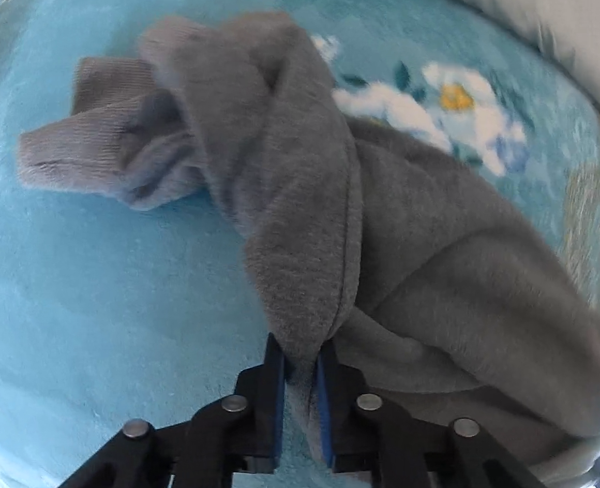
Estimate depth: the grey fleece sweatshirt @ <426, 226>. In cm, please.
14.2 centimetres or so.

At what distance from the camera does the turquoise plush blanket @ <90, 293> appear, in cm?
I'd estimate 14.5 centimetres.

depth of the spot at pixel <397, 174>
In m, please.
0.147 metres from the camera.

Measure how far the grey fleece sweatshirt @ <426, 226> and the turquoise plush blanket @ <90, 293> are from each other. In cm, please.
About 18.0 centimetres apart.

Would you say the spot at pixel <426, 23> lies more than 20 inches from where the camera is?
no

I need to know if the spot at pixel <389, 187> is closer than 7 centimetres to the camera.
no

